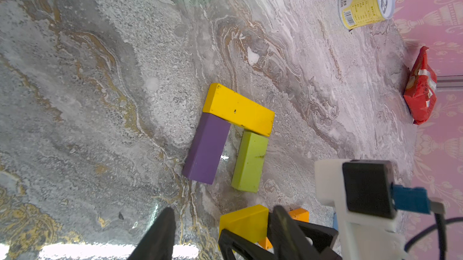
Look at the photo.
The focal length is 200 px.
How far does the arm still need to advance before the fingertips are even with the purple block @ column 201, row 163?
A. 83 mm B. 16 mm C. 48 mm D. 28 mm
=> A
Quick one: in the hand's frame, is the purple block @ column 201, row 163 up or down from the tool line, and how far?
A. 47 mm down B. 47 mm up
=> A
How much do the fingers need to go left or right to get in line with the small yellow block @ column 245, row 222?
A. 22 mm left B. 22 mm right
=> B
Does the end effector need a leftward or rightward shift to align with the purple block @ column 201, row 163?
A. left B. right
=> A
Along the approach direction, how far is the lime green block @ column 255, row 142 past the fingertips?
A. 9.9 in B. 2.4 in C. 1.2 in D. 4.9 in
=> D
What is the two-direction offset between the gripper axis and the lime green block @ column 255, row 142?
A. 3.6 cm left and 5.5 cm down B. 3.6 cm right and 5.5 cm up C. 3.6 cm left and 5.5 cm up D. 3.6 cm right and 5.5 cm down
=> D
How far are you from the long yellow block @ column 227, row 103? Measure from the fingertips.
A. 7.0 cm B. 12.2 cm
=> B
